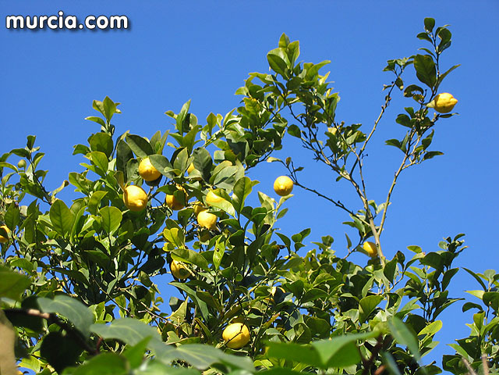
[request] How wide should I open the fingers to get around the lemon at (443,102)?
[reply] roughly 0.06 m
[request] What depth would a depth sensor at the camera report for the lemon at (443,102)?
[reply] roughly 2.19 m
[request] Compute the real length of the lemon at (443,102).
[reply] roughly 0.09 m
